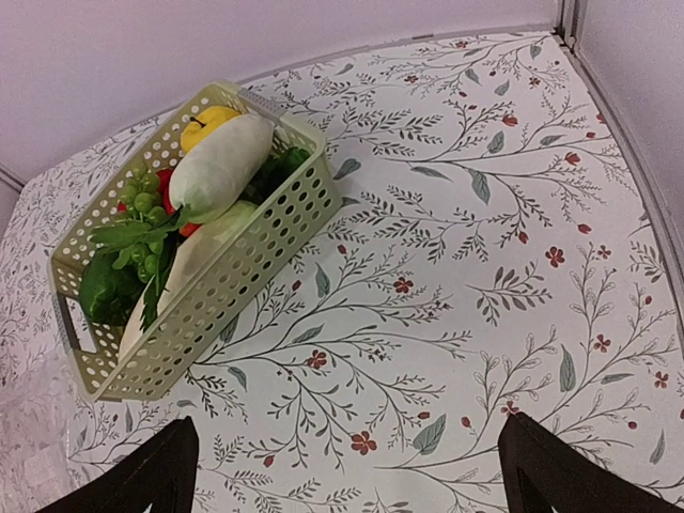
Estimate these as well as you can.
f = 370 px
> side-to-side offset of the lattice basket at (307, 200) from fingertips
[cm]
3.0 cm left
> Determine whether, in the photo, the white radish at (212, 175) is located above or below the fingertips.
above
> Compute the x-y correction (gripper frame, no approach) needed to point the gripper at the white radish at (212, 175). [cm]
9.9 cm left / 3.1 cm up
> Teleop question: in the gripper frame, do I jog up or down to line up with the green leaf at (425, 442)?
down
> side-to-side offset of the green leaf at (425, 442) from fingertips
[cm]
5.8 cm right
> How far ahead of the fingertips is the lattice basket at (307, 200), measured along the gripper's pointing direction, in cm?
21.8 cm
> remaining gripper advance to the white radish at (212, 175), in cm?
19.6 cm
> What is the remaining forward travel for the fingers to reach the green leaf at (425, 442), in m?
0.091 m
